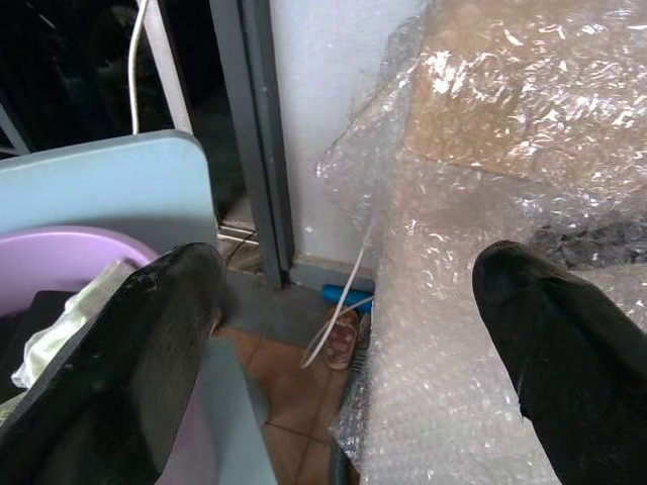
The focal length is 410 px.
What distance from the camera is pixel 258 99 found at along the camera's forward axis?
0.759 metres

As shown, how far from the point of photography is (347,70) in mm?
723

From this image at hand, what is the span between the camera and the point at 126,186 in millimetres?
444

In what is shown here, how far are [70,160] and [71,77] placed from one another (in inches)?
30.29

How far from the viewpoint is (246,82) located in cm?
73.1

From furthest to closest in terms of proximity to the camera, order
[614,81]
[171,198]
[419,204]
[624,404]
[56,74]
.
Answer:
[56,74] → [171,198] → [419,204] → [614,81] → [624,404]

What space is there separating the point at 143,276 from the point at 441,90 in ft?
0.394

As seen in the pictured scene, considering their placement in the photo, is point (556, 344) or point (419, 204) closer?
point (556, 344)

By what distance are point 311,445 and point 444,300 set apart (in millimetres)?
770

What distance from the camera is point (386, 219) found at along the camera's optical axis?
0.680 feet

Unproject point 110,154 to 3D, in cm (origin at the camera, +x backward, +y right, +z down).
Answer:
(-42.5, -22.3, -9.1)

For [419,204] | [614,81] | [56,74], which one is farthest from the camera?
[56,74]

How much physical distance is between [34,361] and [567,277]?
36.4cm

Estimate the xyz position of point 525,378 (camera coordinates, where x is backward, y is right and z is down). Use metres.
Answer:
(-0.080, 0.039, 0.027)

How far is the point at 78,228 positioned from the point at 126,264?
7.4 centimetres

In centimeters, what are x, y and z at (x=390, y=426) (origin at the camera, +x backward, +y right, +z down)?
(-28.9, 4.6, 13.2)

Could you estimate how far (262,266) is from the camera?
1020 mm

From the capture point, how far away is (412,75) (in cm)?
15.3

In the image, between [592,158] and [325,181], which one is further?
[325,181]

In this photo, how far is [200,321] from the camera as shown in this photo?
0.286 feet

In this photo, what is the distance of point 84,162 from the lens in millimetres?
420

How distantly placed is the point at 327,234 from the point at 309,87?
0.342 metres

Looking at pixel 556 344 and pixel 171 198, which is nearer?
pixel 556 344
